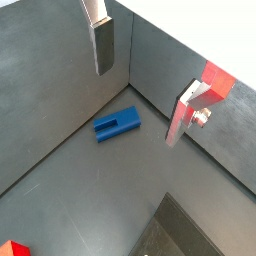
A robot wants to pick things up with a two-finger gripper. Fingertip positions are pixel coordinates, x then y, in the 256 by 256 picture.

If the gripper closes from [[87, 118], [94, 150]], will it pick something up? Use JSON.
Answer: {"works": false, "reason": "slips"}

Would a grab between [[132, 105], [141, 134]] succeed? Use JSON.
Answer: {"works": false, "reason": "off_balance"}

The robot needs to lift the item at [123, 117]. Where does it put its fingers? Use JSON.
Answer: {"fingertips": [[113, 109], [121, 145]]}

